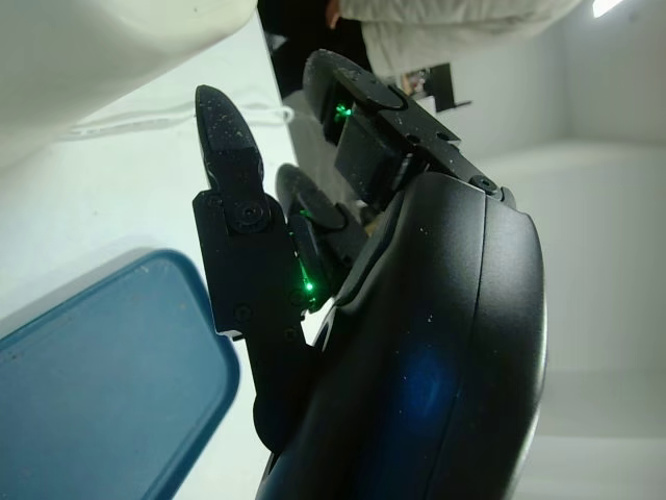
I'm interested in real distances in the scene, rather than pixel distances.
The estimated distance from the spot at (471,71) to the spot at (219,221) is 3.641 meters.
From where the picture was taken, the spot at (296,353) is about 0.070 meters away.
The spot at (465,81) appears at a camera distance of 3.017 meters.
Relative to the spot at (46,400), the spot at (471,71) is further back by 2.802 meters.
